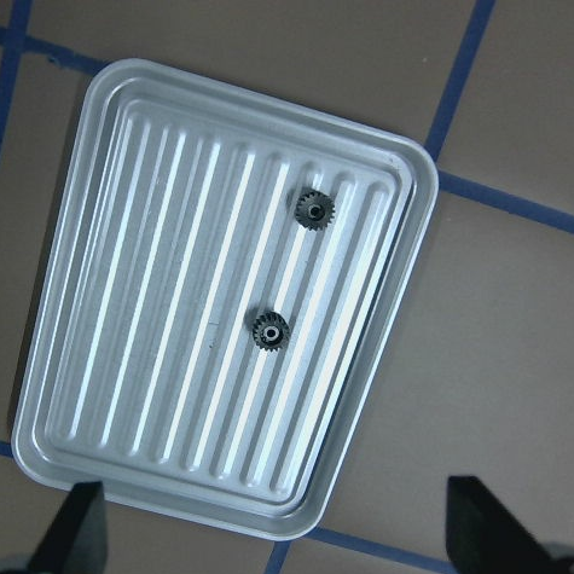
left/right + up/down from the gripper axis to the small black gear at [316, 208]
right by 3.6 centimetres, then up by 8.6 centimetres

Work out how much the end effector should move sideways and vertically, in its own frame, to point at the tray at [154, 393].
left by 6.0 centimetres, then down by 2.7 centimetres

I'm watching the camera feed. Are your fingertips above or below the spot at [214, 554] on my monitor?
above

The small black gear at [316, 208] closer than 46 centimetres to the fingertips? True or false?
true

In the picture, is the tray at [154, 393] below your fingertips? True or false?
false

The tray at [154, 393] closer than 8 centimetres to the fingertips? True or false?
false

